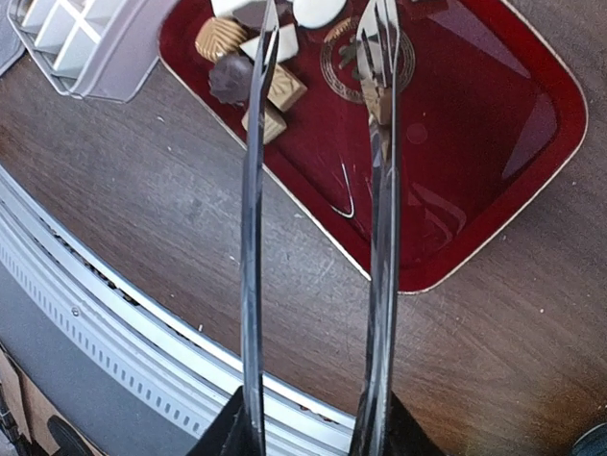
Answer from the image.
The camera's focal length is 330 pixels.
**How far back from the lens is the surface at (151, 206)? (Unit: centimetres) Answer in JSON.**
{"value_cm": 22.4}

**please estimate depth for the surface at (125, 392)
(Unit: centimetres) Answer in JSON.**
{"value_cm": 27.9}

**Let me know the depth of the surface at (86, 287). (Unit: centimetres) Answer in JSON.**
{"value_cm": 26.3}

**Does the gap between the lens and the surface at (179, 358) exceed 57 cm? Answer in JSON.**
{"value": false}

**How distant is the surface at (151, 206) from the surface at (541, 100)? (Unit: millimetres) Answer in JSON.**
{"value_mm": 272}

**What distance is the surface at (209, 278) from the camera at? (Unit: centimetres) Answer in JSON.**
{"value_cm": 22.4}

